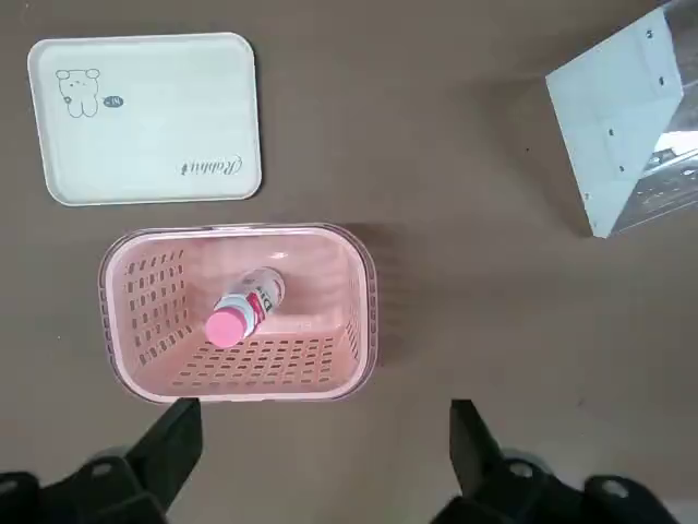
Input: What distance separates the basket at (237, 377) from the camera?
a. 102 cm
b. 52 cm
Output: b. 52 cm
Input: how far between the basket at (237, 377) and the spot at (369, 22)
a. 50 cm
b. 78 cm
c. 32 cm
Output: a. 50 cm
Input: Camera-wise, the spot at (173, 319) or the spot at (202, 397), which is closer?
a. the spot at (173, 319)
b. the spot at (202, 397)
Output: b. the spot at (202, 397)
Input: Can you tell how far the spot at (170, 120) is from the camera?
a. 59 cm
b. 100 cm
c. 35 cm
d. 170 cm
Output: a. 59 cm
